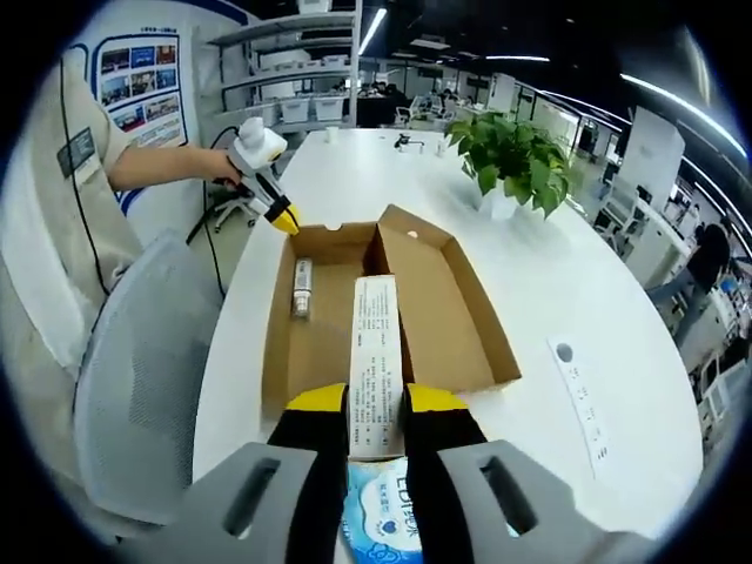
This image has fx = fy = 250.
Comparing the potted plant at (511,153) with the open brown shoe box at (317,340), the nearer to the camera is the open brown shoe box.
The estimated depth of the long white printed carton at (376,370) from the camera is 11.9 cm.
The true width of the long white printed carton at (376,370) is 2.6 cm.
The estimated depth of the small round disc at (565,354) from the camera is 33.0 cm.
